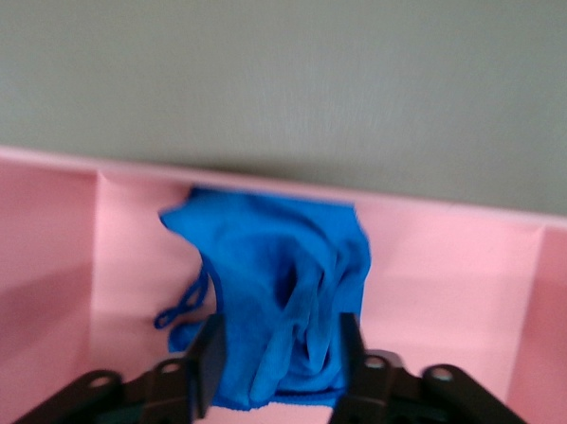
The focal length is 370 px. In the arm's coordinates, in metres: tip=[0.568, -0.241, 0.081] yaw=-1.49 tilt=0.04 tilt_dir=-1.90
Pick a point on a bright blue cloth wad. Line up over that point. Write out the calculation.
Bright blue cloth wad: at (287, 260)
Where the gripper would land: (283, 290)
Gap right in the image ≈ 0.003 m
Gap up in the image ≈ 0.018 m
Image right, in the arm's axes = (cos(yaw), sin(yaw)) = (cos(-1.49), sin(-1.49)) = (0.081, -0.997)
Image up, in the arm's axes = (-sin(yaw), cos(yaw)) = (0.997, 0.081)
Move = gap right × image right + gap up × image up = 0.003 × (0.081, -0.997) + 0.018 × (0.997, 0.081) = (0.018, -0.002) m
Goal = tip + move = (0.568, -0.241) + (0.018, -0.002) = (0.586, -0.243) m
Length of the move = √(0.018² + (-0.002)²) = 0.018 m
Lined up to begin with (within 0.02 m)? 0.018 < 0.02, so yes
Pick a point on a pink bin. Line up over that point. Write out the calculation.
Pink bin: at (494, 293)
Where the gripper would land: (283, 290)
Gap right in the image ≈ 0.152 m
Gap up in the image ≈ -0.024 m
Image right, in the arm's axes = (cos(yaw), sin(yaw)) = (cos(-1.49), sin(-1.49)) = (0.081, -0.997)
Image up, in the arm's axes = (-sin(yaw), cos(yaw)) = (0.997, 0.081)
Move = gap right × image right + gap up × image up = 0.152 × (0.081, -0.997) + (-0.024) × (0.997, 0.081) = (-0.012, -0.153) m
Goal = tip + move = (0.568, -0.241) + (-0.012, -0.153) = (0.556, -0.394) m
Length of the move = √((-0.012)² + (-0.153)²) = 0.153 m
Lined up to begin with (within 0.02 m)? 0.153 ≥ 0.02, so no
